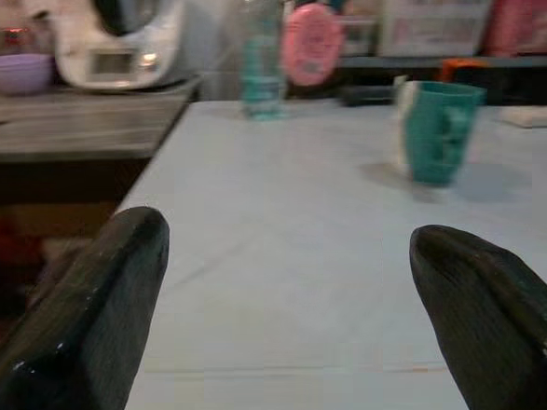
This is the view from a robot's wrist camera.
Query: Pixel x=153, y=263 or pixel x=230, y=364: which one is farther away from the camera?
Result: pixel x=230, y=364
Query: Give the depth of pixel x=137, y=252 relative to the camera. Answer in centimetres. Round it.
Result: 8 centimeters
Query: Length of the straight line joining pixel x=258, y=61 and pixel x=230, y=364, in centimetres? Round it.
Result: 53 centimeters
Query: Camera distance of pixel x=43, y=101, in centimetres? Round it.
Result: 80 centimeters
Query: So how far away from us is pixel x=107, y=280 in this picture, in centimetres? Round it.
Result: 6 centimeters
